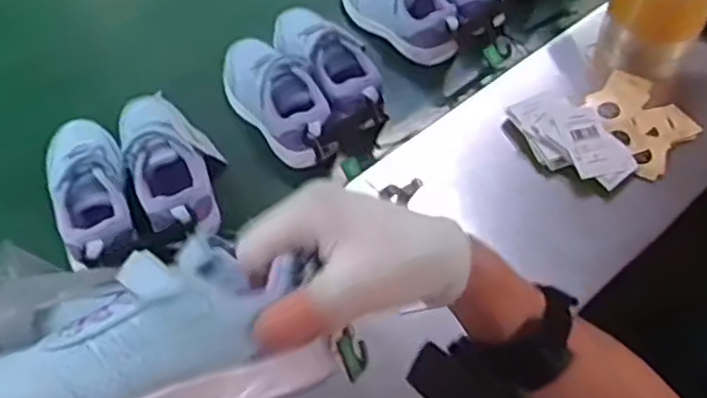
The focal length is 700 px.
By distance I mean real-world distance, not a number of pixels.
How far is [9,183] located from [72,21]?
274mm

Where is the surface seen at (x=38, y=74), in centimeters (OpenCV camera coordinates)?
(-49.0, -19.4, 109.5)

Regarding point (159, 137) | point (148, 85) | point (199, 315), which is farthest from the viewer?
point (148, 85)

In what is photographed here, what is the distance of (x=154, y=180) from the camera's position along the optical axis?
67.3cm

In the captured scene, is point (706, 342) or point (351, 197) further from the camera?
point (706, 342)

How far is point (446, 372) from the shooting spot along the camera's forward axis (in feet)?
1.391

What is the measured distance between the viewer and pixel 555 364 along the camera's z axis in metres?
0.402

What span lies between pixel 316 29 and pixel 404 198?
0.743 ft

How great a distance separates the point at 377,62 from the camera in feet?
2.744

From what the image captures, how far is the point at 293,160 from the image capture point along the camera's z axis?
728 mm

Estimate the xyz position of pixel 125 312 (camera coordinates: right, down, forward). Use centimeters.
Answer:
(-10.7, 5.3, 33.0)

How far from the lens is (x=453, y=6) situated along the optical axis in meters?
0.804

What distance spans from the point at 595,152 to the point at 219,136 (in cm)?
69.2

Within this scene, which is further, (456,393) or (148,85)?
(148,85)

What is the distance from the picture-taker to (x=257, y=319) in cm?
33.7

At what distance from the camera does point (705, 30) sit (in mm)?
828

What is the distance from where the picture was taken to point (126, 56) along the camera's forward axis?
115.0 cm

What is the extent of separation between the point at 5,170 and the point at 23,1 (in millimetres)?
262

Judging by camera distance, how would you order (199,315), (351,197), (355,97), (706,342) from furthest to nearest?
(706,342) > (355,97) > (351,197) > (199,315)

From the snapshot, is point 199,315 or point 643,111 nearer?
point 199,315

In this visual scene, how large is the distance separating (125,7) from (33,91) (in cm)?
19.6

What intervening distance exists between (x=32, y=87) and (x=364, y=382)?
76.1 centimetres

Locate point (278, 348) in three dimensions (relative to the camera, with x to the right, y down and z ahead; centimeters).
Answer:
(-3.6, 7.2, 34.0)
